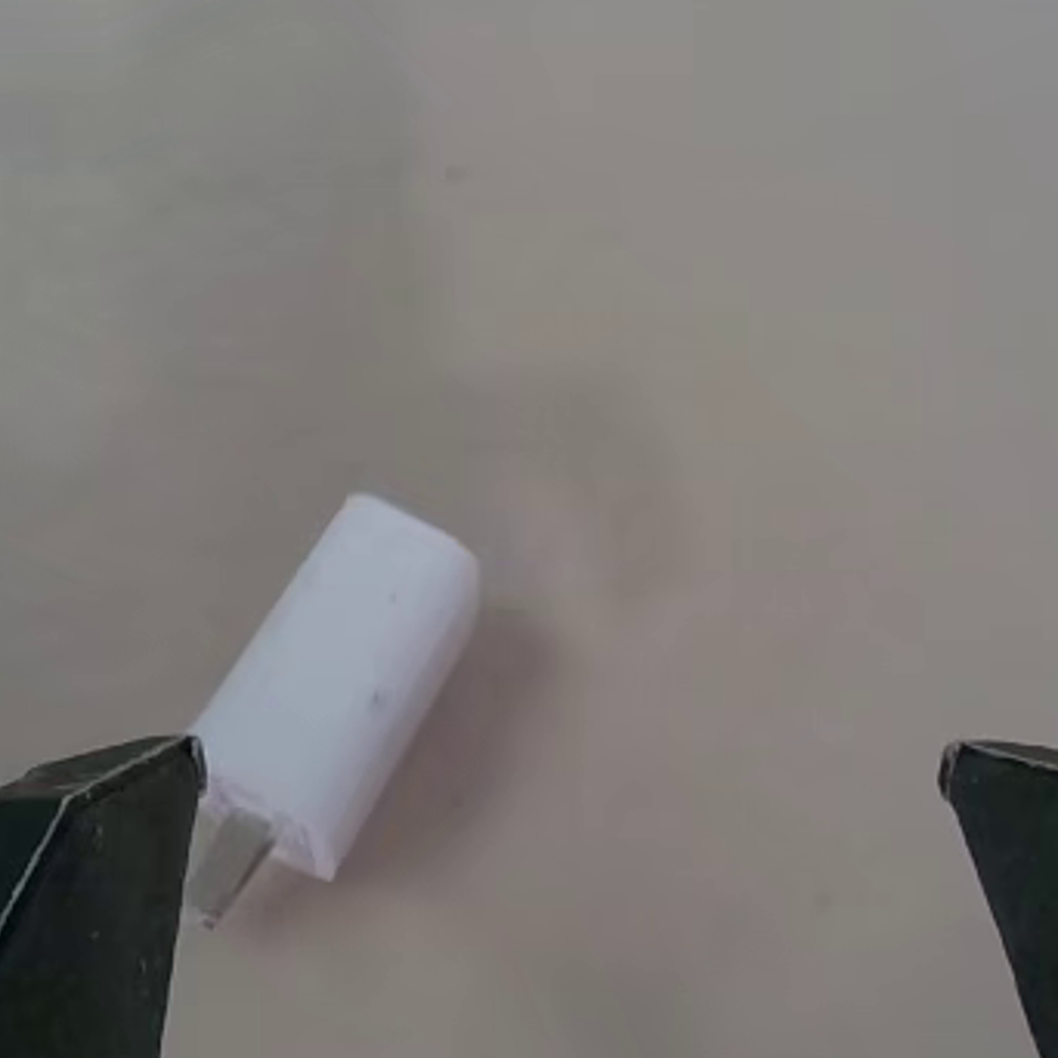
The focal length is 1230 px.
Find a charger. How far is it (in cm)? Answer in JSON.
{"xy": [335, 685], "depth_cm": 17.1}
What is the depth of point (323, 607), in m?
0.17
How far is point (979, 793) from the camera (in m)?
0.10
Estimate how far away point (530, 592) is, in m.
0.21
